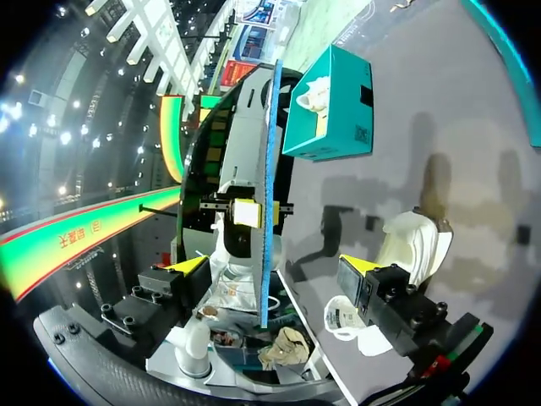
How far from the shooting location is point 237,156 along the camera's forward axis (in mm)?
2528

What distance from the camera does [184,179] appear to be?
245.8cm

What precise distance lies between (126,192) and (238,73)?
19.549 ft

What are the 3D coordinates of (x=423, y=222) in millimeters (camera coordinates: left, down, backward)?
(-198, 36, -174)

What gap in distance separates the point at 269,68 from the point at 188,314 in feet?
10.771

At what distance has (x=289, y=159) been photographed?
267.9cm

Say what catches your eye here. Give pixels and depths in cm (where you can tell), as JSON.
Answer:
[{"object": "white shoe", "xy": [414, 241], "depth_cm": 16.7}, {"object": "insole", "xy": [270, 187]}]

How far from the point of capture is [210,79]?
5750mm

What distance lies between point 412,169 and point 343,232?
0.878 ft

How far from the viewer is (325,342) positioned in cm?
40.8

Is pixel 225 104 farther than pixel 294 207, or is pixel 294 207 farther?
pixel 225 104

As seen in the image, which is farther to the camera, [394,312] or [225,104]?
[225,104]

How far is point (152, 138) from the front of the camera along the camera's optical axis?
5.369m

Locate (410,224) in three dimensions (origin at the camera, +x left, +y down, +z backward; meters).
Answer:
(-0.172, 0.038, -0.177)

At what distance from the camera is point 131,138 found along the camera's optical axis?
447.5 cm

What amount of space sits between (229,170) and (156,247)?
18.658ft

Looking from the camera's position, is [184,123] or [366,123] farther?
[184,123]

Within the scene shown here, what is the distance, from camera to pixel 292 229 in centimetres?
89.1
